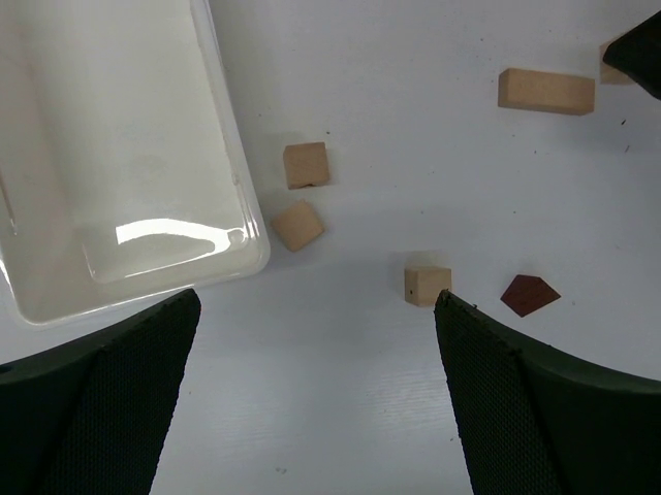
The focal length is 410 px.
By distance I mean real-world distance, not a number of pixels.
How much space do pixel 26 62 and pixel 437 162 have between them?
0.325 m

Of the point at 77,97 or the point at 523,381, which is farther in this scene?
the point at 77,97

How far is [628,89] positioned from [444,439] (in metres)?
0.379

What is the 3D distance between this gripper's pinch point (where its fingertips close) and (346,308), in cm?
19.6

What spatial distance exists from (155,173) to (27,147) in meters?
0.080

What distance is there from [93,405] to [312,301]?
253mm

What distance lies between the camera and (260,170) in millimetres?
326

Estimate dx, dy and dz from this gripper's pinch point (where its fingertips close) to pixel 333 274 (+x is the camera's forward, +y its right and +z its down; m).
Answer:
(0.190, 0.008, 0.003)

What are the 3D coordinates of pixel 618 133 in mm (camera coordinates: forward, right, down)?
(390, 280, -115)

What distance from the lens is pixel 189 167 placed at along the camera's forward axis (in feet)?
1.030

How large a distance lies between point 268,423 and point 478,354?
0.879ft

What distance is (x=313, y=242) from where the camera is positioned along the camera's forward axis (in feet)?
1.099

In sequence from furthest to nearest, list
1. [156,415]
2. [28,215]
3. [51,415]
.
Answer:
[28,215] > [156,415] > [51,415]

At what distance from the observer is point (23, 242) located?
231 mm

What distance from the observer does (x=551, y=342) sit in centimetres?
38.0

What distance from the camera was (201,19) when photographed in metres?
0.228

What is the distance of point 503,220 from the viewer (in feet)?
1.208

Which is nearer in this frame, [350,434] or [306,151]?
[306,151]

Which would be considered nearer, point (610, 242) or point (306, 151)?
point (306, 151)

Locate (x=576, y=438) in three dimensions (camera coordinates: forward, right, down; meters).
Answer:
(0.064, 0.039, 0.030)

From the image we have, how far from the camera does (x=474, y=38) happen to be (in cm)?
36.0

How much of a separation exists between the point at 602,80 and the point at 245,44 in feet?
0.953

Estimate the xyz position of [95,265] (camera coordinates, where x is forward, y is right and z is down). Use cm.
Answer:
(30.4, -17.7, 1.1)

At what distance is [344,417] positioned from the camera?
34.3cm

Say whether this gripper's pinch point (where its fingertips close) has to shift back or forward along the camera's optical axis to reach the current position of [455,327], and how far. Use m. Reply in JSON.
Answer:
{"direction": "back", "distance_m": 0.025}

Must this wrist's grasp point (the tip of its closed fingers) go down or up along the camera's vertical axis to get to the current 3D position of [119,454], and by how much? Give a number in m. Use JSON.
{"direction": "down", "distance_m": 0.032}

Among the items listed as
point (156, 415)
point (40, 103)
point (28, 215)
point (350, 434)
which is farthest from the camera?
point (350, 434)
